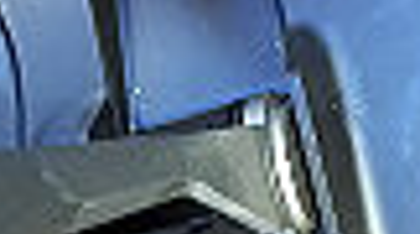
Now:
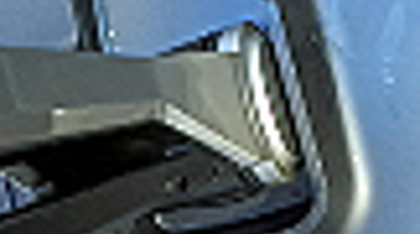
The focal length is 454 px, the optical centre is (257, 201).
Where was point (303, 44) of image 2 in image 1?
[323, 111]
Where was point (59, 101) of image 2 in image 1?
[99, 194]
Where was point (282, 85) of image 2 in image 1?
[303, 153]
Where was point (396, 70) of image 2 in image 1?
[415, 142]
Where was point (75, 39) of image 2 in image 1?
[101, 95]
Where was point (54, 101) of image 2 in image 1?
[95, 195]
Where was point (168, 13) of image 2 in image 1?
[194, 74]
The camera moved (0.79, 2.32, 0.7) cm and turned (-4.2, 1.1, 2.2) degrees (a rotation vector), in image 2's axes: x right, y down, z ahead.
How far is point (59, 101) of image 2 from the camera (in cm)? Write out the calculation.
In image 1: (99, 194)
Lens distortion: small
With the camera's turn undone = (99, 194) rotated by (4.2, -1.1, -2.2) degrees = (88, 167)
Disparity in y = 167 - 101 = 66 px
Pixels from centre = 167 - 201 = -34 px
Depth = (focal length * move down - pixels from centre * move ahead) / disparity = (454 * 2.32 - (-34) * 0.7) / 66 = (1053.28 - (-23.8)) / 66 = 1077.08 / 66 = 16.3 cm
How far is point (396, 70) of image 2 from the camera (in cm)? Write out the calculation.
In image 1: (415, 142)
Lens distortion: small
With the camera's turn undone = (415, 142) rotated by (4.2, -1.1, -2.2) degrees = (404, 102)
Disparity in y = 102 - 70 = 32 px
Pixels from centre = 102 - 201 = -99 px
Depth = (focal length * move down - pixels from centre * move ahead) / disparity = (454 * 2.32 - (-99) * 0.7) / 32 = (1053.28 - (-69.3)) / 32 = 1122.58 / 32 = 35.1 cm
